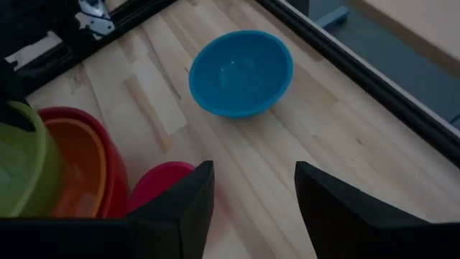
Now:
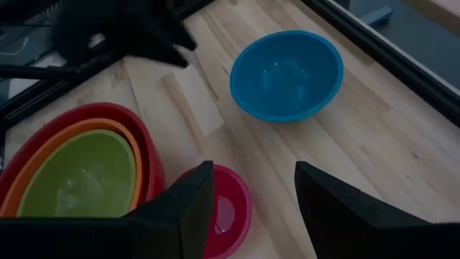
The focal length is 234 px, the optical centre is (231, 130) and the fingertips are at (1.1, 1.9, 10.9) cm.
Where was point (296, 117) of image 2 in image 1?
[253, 111]
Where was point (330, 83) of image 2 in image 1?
[281, 78]
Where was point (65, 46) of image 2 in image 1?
[7, 48]
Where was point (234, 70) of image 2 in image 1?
[192, 69]
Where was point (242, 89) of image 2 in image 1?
[201, 87]
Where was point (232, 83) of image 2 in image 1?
[191, 81]
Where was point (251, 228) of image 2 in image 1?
[215, 220]
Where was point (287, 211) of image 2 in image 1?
[248, 202]
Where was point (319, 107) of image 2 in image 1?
[272, 101]
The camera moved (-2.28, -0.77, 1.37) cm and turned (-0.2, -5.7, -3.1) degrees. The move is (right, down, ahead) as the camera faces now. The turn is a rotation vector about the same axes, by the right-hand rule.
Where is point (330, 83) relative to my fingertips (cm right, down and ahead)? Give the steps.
Match in image 1: (281, 78)
Lens distortion: small
Corrected for the turn = (281, 78) rotated by (0.2, 5.7, 3.1) degrees = (309, 79)
Shift in x = 309 − 330 = -21 px
Pixels from centre = 309 − 231 = 78 px
Depth = (focal length × move right − pixels from centre × move ahead) ÷ shift = (234 × (-2.28) − 78 × 1.37) ÷ (-21) = (-533.52 − 106.86) ÷ (-21) = -640.38 ÷ (-21) = 30.5 cm
Right of the camera = (x − centre x) × depth ÷ focal length = (330 − 231) × 30.5 ÷ 234 = 12.9 cm
Down from the camera = (y − centre y) × depth ÷ focal length = (83 − 130) × 30.5 ÷ 234 = -6.1 cm
Offset = (right, down, depth) − fingertips = (12.9, -6.1, 30.5) − (1.1, 1.9, 10.9) = (11.8, -8.0, 19.6) cm
Would closing now pinch that exact spot? no
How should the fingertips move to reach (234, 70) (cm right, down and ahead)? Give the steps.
Match in image 1: (192, 69)
Lens distortion: small
Corrected for the turn = (192, 69) rotated by (0.2, 5.7, 3.1) degrees = (219, 67)
Shift in x = 219 − 234 = -15 px
Pixels from centre = 219 − 231 = -12 px
Depth = (focal length × move right − pixels from centre × move ahead) ÷ shift = (234 × (-2.28) − (-12) × 1.37) ÷ (-15) = (-533.52 − (-16.44)) ÷ (-15) = -517.08 ÷ (-15) = 34.5 cm
Right of the camera = (x − centre x) × depth ÷ focal length = (234 − 231) × 34.5 ÷ 234 = 0.4 cm
Down from the camera = (y − centre y) × depth ÷ focal length = (70 − 130) × 34.5 ÷ 234 = -8.8 cm
Offset = (right, down, depth) − fingertips = (0.4, -8.8, 34.5) − (1.1, 1.9, 10.9) = (-0.7, -10.7, 23.6) cm
Would closing now pinch that exact spot? no
